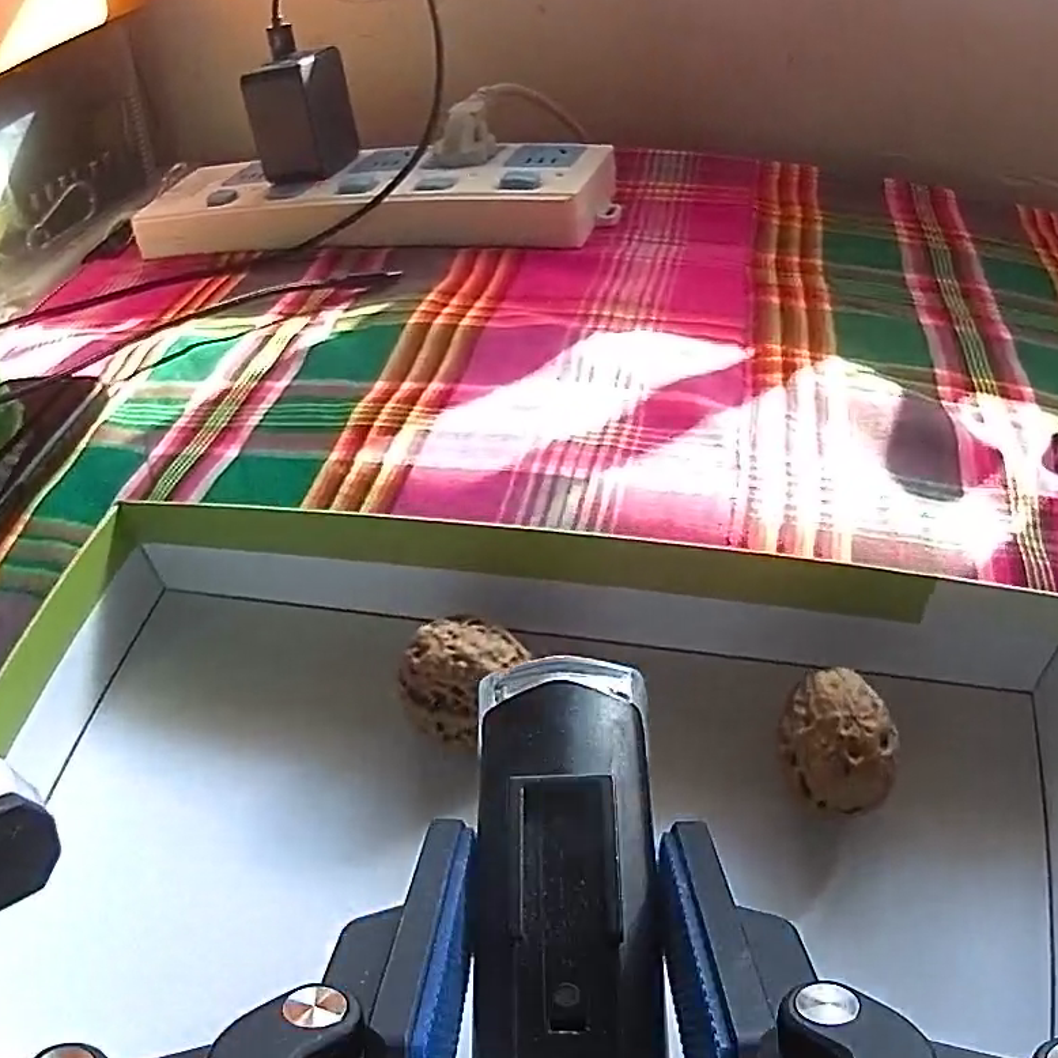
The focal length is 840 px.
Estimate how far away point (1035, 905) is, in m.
0.149
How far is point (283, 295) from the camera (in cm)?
33.5
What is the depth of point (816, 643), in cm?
18.3
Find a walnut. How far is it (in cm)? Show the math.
Location: (839, 733)
Edges: (786, 765), (891, 719)
Apparent size = √((891 − 786)² + (765 − 719)²) = 115 px
Physical size ≈ 2.2 cm
Depth = focal length × physical size / apparent size = 840 × 2.2 / 115 = 16.1 cm
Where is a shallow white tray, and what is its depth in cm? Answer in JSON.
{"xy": [235, 770], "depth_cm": 18.6}
